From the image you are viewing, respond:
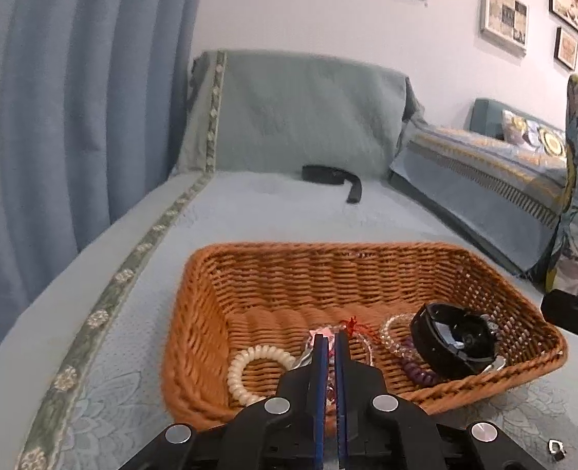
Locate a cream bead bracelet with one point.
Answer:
(255, 372)

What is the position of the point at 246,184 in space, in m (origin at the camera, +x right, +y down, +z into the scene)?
(-0.113, -0.133, 0.828)

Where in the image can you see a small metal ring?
[557, 448]

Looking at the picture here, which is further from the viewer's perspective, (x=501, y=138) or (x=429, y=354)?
(x=501, y=138)

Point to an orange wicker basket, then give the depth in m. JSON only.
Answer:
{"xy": [280, 278], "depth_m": 0.295}

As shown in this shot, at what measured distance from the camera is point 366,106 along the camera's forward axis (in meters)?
1.041

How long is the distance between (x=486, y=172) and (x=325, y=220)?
395 millimetres

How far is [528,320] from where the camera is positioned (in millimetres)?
207

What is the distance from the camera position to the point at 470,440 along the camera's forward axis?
0.056 m

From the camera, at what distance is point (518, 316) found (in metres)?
0.219

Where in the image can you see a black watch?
[456, 336]

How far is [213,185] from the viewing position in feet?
2.661

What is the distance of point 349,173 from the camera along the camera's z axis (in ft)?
3.330

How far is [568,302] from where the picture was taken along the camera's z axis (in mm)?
110

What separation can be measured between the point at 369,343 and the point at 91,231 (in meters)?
0.604

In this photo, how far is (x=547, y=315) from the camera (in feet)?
0.397

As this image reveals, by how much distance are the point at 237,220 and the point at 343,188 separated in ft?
1.379

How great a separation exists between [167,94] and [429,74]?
105.4cm

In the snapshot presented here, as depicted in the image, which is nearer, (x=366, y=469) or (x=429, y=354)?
(x=366, y=469)

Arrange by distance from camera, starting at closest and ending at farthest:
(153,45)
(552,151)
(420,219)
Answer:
(420,219)
(153,45)
(552,151)

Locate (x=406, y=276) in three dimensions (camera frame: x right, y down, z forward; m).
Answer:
(0.121, 0.043, 0.310)

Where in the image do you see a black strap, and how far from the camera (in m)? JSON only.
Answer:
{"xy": [332, 175], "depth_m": 0.959}
